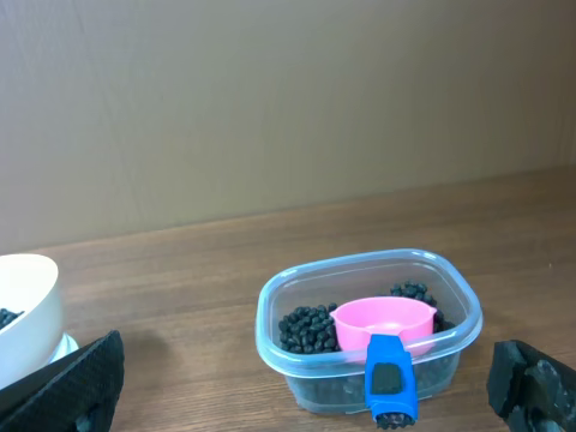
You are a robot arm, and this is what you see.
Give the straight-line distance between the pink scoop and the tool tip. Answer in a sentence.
It's 23.0 centimetres.
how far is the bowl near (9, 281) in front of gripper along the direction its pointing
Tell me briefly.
Around 23.2 centimetres forward.
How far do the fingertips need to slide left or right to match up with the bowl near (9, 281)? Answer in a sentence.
It's 29.0 centimetres left.
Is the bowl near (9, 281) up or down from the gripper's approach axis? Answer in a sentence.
Move down.
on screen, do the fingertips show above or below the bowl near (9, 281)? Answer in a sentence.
The fingertips appear below the bowl near (9, 281) in the camera image.
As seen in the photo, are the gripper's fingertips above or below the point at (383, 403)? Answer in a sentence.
The gripper's fingertips appear above the point at (383, 403) in the photo.
